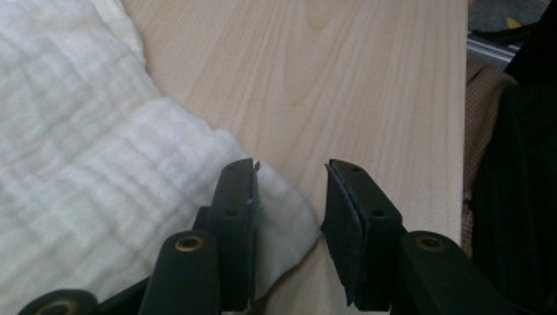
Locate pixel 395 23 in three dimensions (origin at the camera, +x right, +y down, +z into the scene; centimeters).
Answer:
(5.6, -6.5, 17.2)

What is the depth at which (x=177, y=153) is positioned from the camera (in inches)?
4.48

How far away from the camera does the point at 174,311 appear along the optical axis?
0.167 ft

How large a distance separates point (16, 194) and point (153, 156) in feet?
0.134

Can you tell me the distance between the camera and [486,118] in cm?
24.7

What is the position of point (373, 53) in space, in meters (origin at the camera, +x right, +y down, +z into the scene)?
(0.043, -0.047, 0.160)

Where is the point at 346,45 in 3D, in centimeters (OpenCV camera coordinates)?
(3.0, -5.0, 15.9)

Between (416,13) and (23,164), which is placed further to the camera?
(416,13)

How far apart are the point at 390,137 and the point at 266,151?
52mm

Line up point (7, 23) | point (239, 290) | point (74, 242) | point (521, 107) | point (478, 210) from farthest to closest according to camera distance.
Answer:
1. point (521, 107)
2. point (478, 210)
3. point (7, 23)
4. point (74, 242)
5. point (239, 290)

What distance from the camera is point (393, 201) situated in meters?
0.129

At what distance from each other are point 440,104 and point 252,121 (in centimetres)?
8.4

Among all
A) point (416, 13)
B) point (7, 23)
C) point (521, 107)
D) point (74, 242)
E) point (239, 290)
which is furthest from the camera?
point (521, 107)

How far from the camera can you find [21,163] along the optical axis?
101 mm

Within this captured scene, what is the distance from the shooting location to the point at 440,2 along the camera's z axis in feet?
0.612

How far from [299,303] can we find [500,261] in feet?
0.442

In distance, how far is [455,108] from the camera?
154mm

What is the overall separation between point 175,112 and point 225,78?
0.026 m

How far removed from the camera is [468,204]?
0.218 m

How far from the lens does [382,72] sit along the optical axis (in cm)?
15.6

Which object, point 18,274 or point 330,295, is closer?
point 18,274

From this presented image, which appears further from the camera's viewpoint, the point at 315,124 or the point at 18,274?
the point at 315,124

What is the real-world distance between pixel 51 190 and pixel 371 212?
0.091 metres
